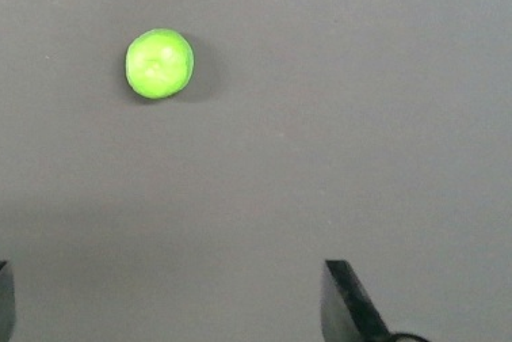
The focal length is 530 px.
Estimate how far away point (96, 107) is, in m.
0.62
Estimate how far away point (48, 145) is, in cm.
62.7
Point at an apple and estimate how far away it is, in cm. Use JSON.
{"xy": [159, 65], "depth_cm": 54.7}
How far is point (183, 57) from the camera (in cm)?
55.9
